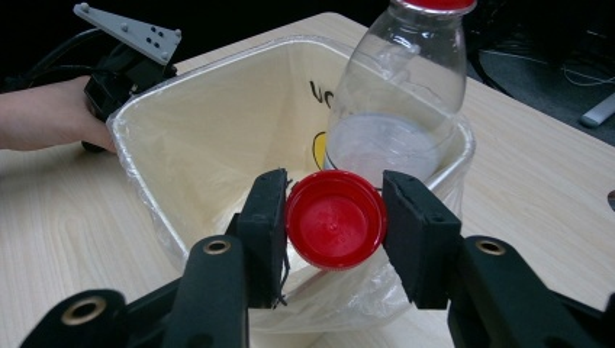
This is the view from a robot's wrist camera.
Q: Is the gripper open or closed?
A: The gripper is closed around a round red cap.
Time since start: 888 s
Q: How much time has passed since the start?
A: 888 s have passed since the start.
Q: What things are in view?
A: In view are a lined bin, a clear bottle, red caps, black gripper jaws, a person's hand, a metal bracket, cables and a wooden table.
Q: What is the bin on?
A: The bin is on a light wooden table.
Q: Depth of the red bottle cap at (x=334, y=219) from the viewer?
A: 0.096m
